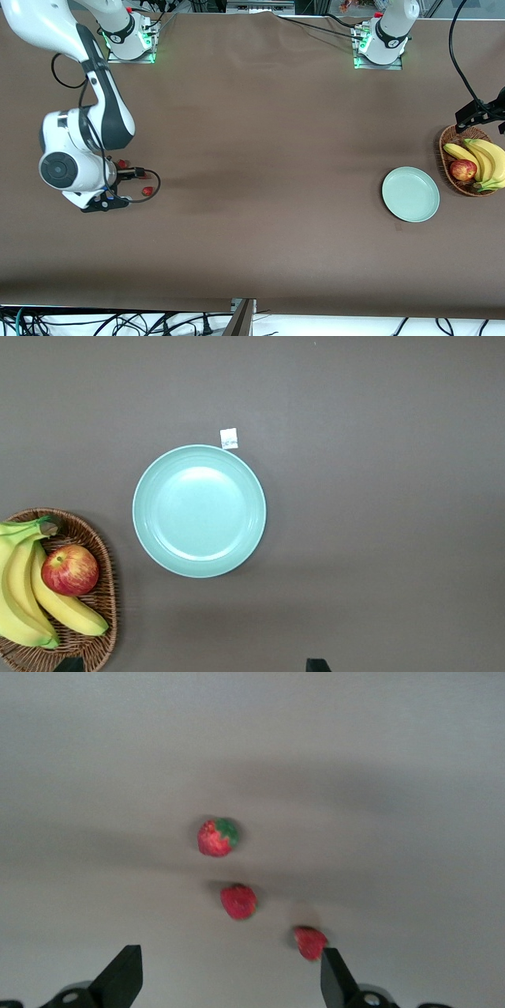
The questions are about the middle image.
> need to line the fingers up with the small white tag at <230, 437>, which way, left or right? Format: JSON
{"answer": "right"}
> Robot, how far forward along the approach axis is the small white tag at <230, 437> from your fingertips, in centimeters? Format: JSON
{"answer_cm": 41.5}
